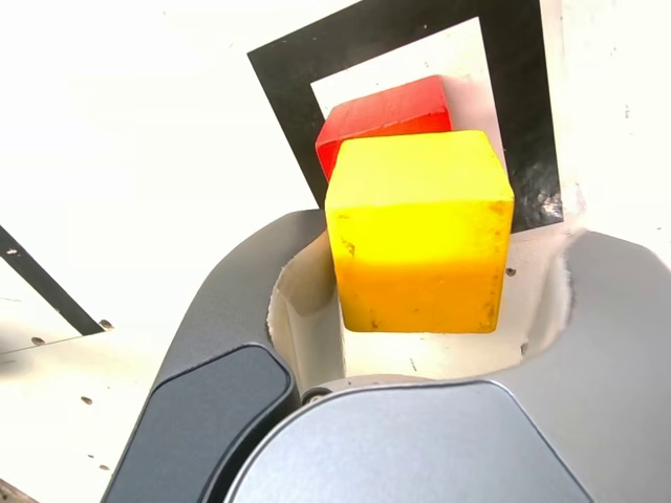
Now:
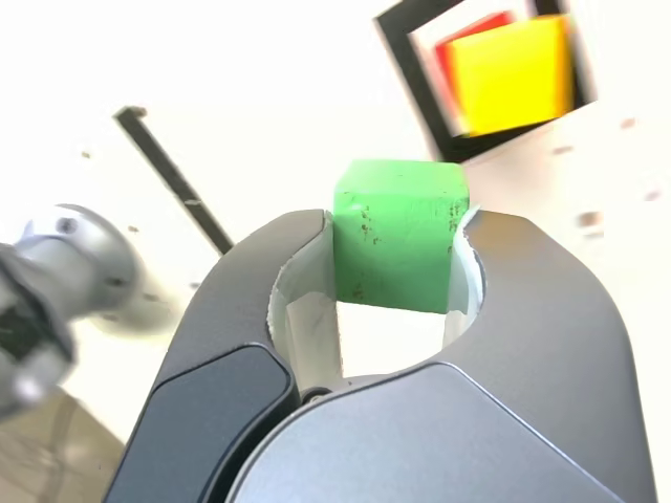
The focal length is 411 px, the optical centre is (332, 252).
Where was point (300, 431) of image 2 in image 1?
on the gripper
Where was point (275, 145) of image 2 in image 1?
[117, 202]
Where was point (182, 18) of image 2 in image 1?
out of view
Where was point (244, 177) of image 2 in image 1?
[80, 235]
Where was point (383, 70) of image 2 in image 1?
[267, 131]
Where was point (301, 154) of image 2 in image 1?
[155, 220]
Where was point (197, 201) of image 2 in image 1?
[21, 252]
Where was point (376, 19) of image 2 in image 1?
[255, 54]
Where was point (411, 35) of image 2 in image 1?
[309, 87]
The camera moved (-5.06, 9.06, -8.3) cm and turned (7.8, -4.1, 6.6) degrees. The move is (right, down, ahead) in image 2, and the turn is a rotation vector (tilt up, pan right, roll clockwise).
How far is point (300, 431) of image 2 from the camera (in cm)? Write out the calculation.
Match in image 1: it moves with the camera, so can't triangulate
Depth ≈ 5.7 cm
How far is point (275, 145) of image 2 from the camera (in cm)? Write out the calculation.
Match in image 1: (117, 202)
Lens distortion: small
Corrected for the turn = (117, 202) rotated by (-7.8, 4.1, -6.6) degrees = (153, 281)
Parallax in y = 281 - 145 = 136 px
Pixels from centre = 281 - 252 = 29 px
Depth = (focal length × move down - pixels from centre × move ahead) / parallax = (411 × 9.06 - 29 × (-8.3)) / 136 = (3723.66 - (-240.7)) / 136 = 3964.36 / 136 = 29.1 cm
